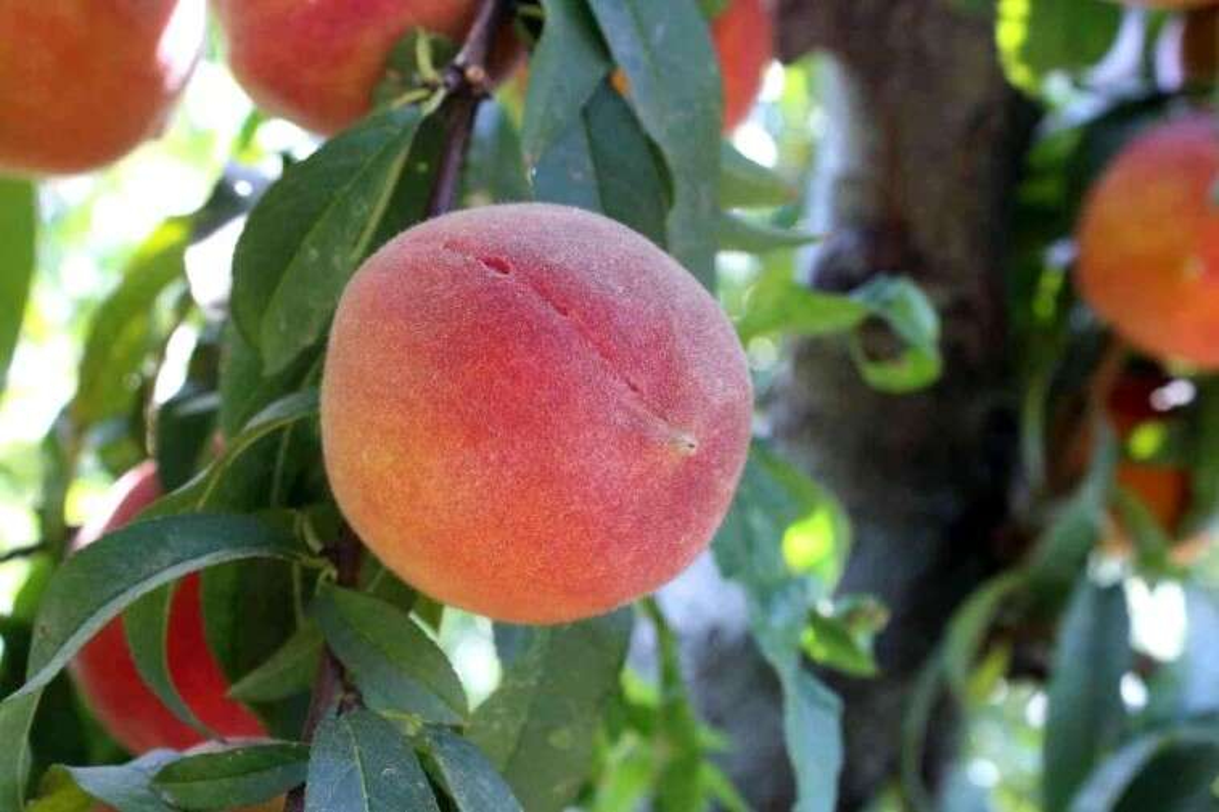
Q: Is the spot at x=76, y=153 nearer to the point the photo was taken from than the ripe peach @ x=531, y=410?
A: No
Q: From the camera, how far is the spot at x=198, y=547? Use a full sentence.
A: The distance between the lens and the spot at x=198, y=547 is 40.6 centimeters.
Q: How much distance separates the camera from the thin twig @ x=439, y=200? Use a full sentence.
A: From the lens, the thin twig @ x=439, y=200 is about 44.7 centimeters away.
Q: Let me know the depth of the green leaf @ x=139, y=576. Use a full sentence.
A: In this image, the depth of the green leaf @ x=139, y=576 is roughly 39.7 centimeters.
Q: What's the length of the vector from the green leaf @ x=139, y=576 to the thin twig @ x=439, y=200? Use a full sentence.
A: A straight line from the green leaf @ x=139, y=576 to the thin twig @ x=439, y=200 would be 9.6 centimeters long.
